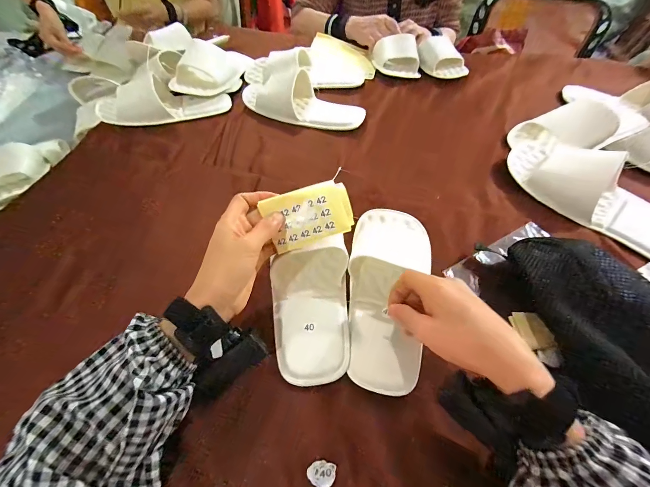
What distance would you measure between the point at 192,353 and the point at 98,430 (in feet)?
0.25

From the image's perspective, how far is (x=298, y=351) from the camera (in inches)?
11.99

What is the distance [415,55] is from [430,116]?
0.649 ft

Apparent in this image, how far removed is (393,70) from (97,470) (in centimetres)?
79.0

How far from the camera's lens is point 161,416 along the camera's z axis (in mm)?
223

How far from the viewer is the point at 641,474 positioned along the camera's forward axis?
0.17 m

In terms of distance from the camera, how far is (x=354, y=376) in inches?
11.49

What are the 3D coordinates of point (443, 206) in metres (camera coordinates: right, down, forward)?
(0.185, -0.058, 0.457)

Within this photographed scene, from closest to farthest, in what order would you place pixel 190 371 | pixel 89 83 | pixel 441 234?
pixel 190 371, pixel 441 234, pixel 89 83

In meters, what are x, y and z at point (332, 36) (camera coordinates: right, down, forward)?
(0.020, -0.535, 0.753)

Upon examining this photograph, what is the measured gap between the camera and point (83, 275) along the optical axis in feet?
1.84

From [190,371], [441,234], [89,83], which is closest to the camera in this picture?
[190,371]

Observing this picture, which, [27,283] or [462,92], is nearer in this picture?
[27,283]

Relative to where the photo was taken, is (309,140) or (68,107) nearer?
(309,140)

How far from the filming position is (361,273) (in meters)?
0.37

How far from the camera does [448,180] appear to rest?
19.18 inches

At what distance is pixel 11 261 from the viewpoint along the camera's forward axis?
0.45 meters

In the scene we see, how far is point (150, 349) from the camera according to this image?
23.7 centimetres

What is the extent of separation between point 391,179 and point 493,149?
0.661 feet

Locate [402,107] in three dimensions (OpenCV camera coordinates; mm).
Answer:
(160, -281, 602)

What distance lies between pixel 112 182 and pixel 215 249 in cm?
38.1

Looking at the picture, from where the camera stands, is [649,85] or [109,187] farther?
[649,85]

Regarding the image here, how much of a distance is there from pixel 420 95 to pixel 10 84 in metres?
0.99
